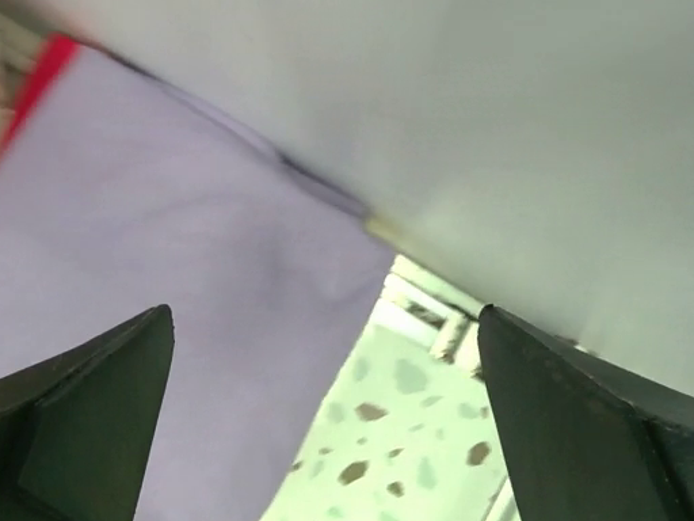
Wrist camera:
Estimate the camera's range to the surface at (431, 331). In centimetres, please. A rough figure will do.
About 40 cm.
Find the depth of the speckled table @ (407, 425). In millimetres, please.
It's 380 mm away.
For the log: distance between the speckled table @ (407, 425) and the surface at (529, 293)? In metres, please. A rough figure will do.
My estimate is 0.13 m.
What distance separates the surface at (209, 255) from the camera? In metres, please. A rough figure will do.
The depth is 0.32 m.
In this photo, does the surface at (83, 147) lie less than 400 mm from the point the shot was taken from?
yes
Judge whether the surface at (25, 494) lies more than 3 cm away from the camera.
yes
